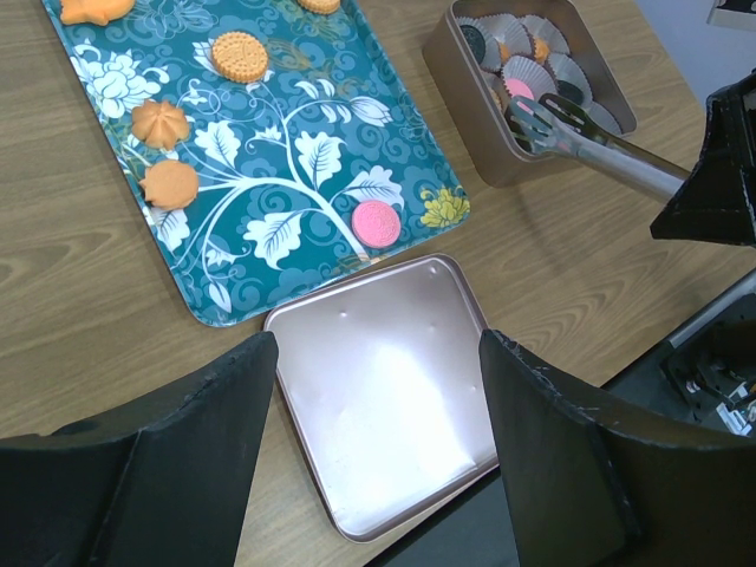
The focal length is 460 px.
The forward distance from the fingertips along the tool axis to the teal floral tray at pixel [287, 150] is 26.0 centimeters.
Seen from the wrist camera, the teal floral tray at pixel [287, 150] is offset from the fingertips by 7.8 centimeters left.
